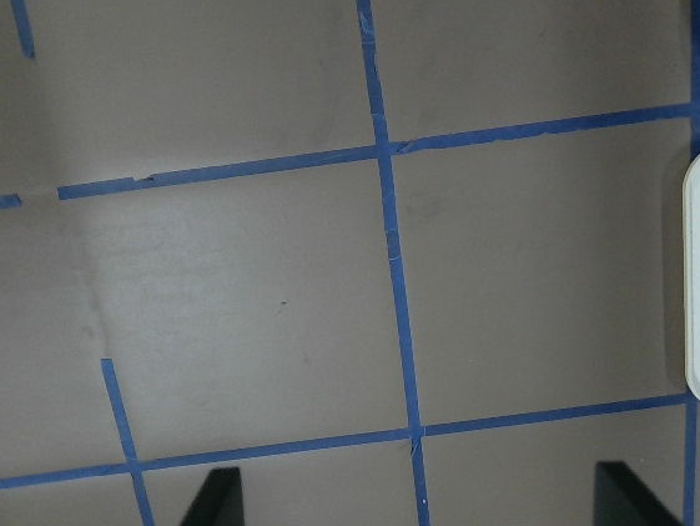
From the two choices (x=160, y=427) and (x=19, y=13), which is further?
(x=160, y=427)

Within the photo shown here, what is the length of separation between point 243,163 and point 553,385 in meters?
0.309

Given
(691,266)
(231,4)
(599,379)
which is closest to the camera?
(231,4)

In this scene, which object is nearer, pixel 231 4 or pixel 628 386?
pixel 231 4

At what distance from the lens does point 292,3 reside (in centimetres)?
41.1

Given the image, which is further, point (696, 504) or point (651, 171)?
point (696, 504)

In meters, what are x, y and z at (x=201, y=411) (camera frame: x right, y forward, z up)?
(-0.125, 0.492, -0.125)

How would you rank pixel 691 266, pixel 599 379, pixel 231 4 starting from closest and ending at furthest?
1. pixel 231 4
2. pixel 691 266
3. pixel 599 379

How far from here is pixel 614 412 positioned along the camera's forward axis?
48.5 centimetres

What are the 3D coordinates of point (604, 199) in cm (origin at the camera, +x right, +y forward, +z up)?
(19.6, 44.0, 4.9)

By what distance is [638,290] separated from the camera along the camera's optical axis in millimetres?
458

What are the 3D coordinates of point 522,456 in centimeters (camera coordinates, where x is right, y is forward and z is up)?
(14.9, 49.6, -16.8)

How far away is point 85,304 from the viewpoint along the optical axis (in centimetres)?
47.0

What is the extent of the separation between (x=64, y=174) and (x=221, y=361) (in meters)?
0.187

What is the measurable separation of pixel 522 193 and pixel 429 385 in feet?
0.570

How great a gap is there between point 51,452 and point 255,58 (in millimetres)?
371

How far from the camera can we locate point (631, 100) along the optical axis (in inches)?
16.61

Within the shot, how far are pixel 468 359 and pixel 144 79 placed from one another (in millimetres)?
329

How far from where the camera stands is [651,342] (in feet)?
1.537

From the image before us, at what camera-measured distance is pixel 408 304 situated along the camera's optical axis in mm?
464

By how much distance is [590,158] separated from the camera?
17.05 inches

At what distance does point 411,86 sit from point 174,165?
18.6 cm

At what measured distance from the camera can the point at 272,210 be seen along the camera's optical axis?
448 mm
